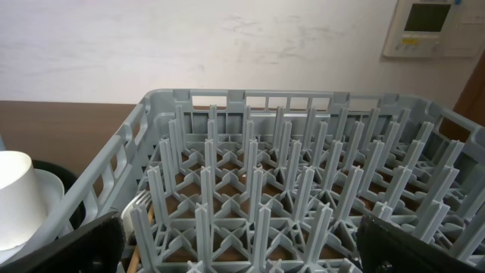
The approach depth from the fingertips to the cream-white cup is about 123 mm.
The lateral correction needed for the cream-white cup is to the left.
